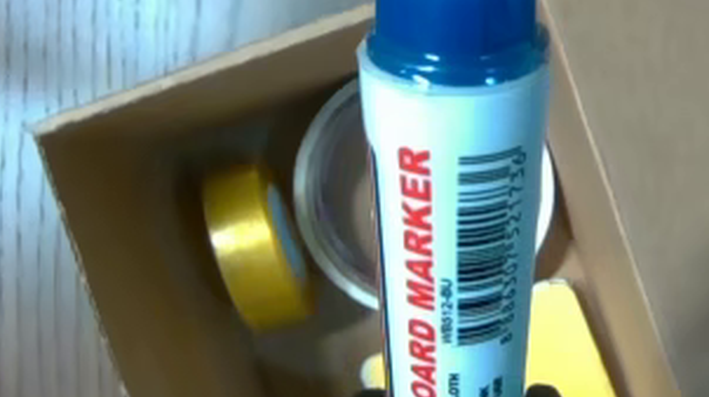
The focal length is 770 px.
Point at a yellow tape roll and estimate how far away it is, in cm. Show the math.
Pixel: (259, 257)
Endpoints: (231, 171), (282, 324)
Size in the image = √((282 − 231)² + (324 − 171)²) = 161 px
Actual size ≈ 5.3 cm
Distance = focal length × actual size ÷ size in the image = 770 × 5.3 ÷ 161 = 25.3 cm
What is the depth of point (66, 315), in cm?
29.5
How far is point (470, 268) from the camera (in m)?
0.07
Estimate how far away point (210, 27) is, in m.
0.29
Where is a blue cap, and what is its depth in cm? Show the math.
Pixel: (458, 36)
Endpoints: (376, 7), (536, 7)
Size in the image = 536 − 376 = 160 px
Actual size ≈ 1.2 cm
Distance = focal length × actual size ÷ size in the image = 770 × 1.2 ÷ 160 = 5.8 cm
